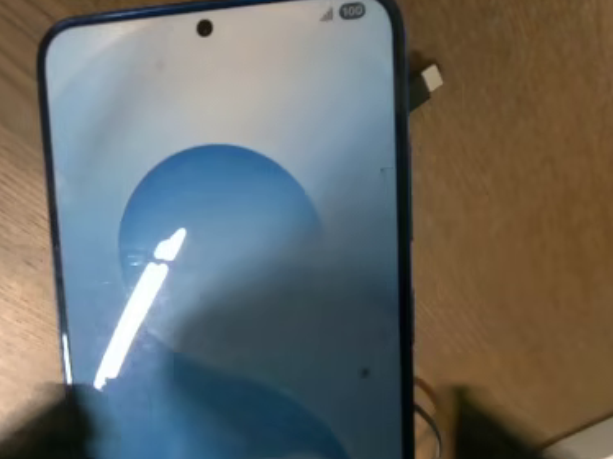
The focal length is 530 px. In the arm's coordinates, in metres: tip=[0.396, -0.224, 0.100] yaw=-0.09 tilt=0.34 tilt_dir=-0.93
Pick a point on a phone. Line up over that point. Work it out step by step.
Phone: at (225, 102)
Spot straight below the gripper: (274, 417)
Error right in the image ≈ -0.001 m
Error up in the image ≈ 0.049 m
Image right, in the arm's axes = (cos(yaw), sin(yaw)) = (cos(-0.09), sin(-0.09)) = (0.996, -0.090)
Image up, in the arm's axes = (-sin(yaw), cos(yaw)) = (0.090, 0.996)
Move = error right * image right + error up * image up = -0.001 * (0.996, -0.090) + 0.049 * (0.090, 0.996) = (0.003, 0.049) m
Target = tip + move = (0.396, -0.224) + (0.003, 0.049) = (0.399, -0.175) m
Distance to move = sqrt(0.003^2 + 0.049^2) = 0.049 m
Lined up before the move (within 0.02 m)? 0.049 >= 0.02, so no
